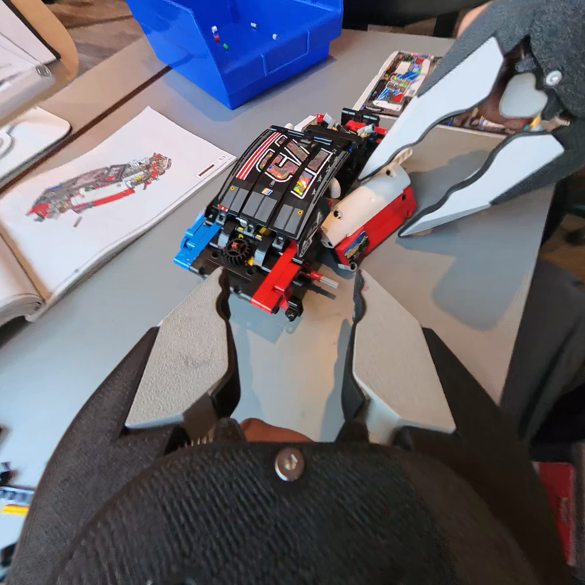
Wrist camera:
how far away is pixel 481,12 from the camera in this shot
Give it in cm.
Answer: 13.2cm
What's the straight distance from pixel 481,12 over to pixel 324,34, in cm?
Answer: 30.4cm
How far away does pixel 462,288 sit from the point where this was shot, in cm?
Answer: 19.7cm
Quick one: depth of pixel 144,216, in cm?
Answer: 27.1cm
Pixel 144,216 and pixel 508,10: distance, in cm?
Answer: 31.6cm
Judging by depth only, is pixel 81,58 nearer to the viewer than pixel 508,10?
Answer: no
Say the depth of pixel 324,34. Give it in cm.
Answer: 34.3cm
